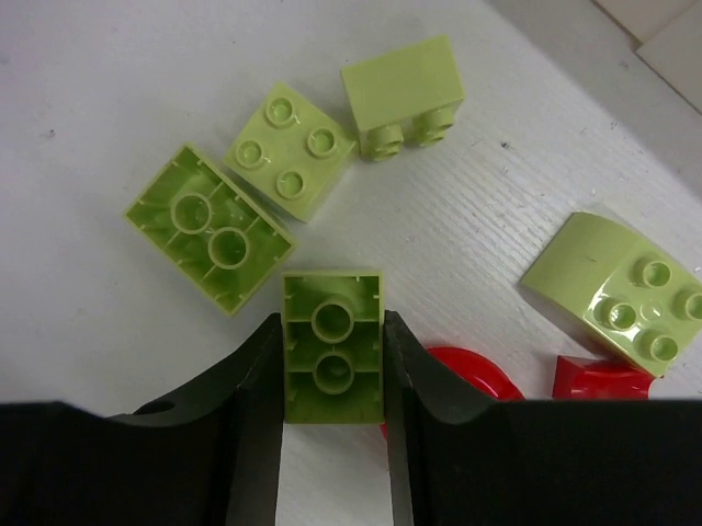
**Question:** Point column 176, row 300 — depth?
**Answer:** 6.2 in

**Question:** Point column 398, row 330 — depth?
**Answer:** 4.8 in

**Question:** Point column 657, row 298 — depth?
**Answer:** 5.2 in

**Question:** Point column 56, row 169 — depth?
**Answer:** 6.1 in

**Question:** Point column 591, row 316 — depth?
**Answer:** 5.2 in

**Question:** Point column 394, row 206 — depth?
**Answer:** 6.0 in

